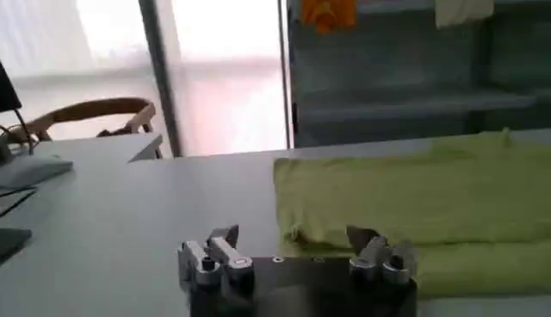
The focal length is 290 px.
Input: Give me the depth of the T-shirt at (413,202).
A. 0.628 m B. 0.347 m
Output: B
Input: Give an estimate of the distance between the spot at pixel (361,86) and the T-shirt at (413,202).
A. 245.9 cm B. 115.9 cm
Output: B
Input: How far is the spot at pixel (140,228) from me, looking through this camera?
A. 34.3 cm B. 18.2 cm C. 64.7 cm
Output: A
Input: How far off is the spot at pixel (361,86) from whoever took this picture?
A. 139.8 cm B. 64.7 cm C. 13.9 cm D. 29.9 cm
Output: A
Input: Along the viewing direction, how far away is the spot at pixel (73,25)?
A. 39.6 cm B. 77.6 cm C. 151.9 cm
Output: C
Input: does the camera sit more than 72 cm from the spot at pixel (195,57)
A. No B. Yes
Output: B
